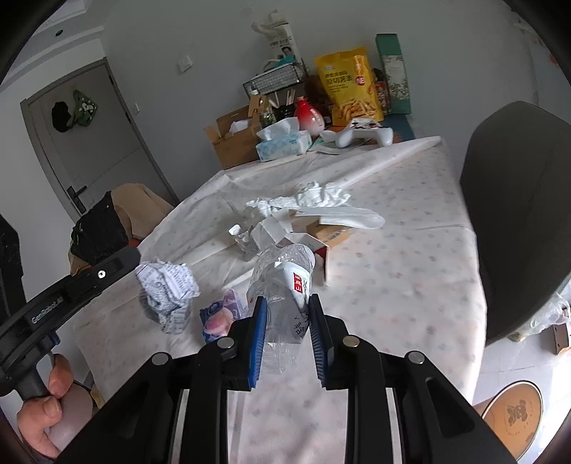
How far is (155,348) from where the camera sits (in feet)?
0.786

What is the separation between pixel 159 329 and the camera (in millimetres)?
264

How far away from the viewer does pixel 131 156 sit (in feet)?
4.518

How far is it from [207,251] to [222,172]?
0.444 metres

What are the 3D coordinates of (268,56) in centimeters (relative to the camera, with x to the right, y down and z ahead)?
(-8.2, -87.7, 74.0)

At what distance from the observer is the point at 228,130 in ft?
2.177

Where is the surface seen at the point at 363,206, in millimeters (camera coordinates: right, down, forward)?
(118, -57, 314)

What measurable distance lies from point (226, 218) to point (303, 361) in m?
0.323

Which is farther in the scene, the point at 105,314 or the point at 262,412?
the point at 105,314

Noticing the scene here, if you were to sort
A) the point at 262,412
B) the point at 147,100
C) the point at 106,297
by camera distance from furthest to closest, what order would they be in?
the point at 147,100 > the point at 106,297 > the point at 262,412

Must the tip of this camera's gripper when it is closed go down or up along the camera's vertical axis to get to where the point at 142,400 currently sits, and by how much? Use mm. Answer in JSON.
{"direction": "down", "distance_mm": 17}

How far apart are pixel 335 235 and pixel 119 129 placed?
1958 mm

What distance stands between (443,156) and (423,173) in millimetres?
106

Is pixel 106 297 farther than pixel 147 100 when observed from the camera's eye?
No

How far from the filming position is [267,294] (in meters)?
0.126

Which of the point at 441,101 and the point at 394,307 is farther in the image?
the point at 441,101

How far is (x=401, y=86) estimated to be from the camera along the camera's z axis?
0.589 m

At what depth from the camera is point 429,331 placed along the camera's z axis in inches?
6.12

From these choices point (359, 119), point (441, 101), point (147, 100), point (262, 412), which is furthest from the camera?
point (147, 100)

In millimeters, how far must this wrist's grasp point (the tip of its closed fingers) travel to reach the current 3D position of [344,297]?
108

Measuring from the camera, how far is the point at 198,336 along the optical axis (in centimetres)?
23.6

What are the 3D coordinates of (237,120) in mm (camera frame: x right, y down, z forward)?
(-160, -411, 634)

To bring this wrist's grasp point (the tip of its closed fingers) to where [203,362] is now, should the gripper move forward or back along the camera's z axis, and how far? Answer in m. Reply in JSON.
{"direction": "back", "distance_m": 0.063}

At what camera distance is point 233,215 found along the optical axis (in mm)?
429

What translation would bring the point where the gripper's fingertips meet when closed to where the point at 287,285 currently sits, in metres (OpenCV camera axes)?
(0.000, -0.014, -0.008)

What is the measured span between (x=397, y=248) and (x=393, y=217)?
0.198ft

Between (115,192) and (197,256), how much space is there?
24.09 inches
